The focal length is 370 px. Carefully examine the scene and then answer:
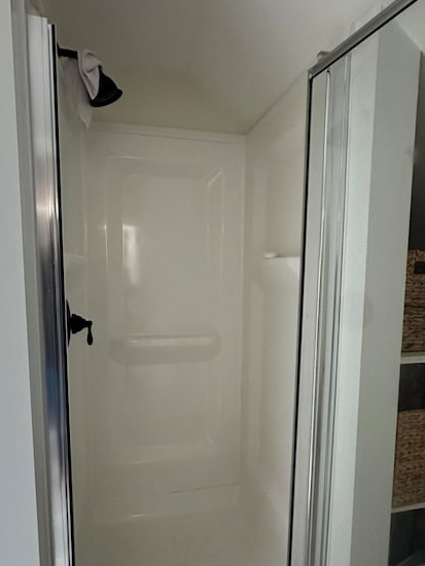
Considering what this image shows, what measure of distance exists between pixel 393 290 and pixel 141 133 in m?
1.43

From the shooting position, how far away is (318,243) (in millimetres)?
1216

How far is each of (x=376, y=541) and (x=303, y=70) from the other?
1.54 m

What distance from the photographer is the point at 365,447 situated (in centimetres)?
108

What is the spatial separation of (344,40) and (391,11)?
0.61 feet

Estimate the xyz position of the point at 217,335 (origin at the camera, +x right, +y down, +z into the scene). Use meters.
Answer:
(0.03, 0.30, 2.03)

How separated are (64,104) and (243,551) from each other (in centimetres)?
195

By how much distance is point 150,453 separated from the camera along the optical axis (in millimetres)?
1924

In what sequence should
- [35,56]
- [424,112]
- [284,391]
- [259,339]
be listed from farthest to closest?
1. [259,339]
2. [284,391]
3. [424,112]
4. [35,56]

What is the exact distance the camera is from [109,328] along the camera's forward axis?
6.19 feet

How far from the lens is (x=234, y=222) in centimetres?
202

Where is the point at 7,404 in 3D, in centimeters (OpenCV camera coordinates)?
(-42, 25, 74)

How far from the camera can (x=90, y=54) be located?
117cm

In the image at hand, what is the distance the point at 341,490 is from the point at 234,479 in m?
1.02

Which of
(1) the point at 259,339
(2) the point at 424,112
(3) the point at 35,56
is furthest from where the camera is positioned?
(1) the point at 259,339

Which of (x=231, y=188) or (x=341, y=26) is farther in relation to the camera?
(x=231, y=188)

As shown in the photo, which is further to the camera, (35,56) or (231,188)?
(231,188)

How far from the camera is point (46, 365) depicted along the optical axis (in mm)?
900

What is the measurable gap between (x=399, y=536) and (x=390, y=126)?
1170 millimetres

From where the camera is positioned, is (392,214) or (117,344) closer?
(392,214)

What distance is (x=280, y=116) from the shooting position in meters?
1.60

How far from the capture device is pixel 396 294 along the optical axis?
104cm

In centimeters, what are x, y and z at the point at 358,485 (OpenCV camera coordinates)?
(44, 61, 109)
